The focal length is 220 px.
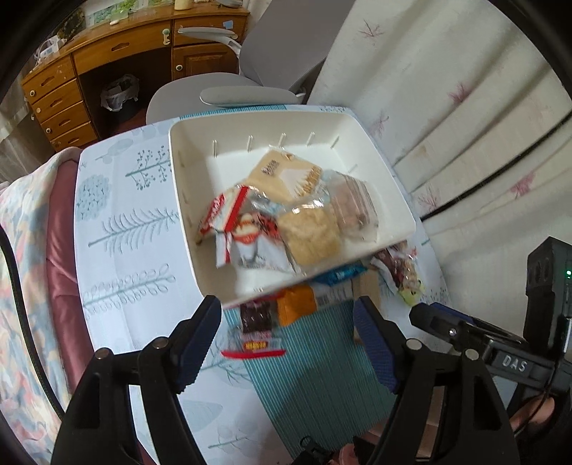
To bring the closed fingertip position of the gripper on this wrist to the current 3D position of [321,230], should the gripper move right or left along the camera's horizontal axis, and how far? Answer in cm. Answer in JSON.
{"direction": "right", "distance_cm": 4.2}

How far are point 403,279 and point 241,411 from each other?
0.324 metres

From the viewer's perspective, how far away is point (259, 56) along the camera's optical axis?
557 mm

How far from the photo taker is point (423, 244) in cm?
41.2

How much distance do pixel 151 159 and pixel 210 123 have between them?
0.125m

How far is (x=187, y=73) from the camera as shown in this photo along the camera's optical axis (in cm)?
76.3

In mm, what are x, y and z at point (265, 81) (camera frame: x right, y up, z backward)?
(-68, 550, -607)

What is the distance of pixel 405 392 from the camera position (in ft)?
0.159

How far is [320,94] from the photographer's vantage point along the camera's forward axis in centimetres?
47.7

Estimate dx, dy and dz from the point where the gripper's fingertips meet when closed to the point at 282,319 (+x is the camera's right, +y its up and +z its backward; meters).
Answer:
(-0.003, -0.066, -0.146)

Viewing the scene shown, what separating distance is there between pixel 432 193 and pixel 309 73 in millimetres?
422

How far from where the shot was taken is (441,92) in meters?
0.260

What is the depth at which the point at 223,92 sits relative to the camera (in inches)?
14.13

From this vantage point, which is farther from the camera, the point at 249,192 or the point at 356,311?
the point at 249,192

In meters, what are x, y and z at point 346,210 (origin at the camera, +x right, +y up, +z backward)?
(0.086, 0.046, -0.300)

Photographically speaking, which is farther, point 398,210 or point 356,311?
point 398,210

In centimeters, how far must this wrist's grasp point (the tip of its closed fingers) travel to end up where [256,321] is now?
14.0

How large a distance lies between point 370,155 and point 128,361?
0.399 m

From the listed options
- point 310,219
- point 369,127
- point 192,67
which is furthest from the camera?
point 192,67

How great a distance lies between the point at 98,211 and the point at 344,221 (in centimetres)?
37.3

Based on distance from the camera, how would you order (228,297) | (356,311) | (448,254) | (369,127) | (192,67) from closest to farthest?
(356,311), (228,297), (448,254), (369,127), (192,67)

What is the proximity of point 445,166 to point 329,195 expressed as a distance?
259 millimetres

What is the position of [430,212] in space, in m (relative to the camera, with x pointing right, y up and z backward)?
(0.319, 0.067, -0.405)

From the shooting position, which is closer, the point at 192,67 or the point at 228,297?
the point at 228,297

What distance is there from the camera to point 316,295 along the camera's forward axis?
0.940 feet

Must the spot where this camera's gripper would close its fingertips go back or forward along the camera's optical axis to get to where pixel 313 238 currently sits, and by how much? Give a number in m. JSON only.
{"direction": "forward", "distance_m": 0.119}

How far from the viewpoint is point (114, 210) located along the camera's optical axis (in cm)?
25.6
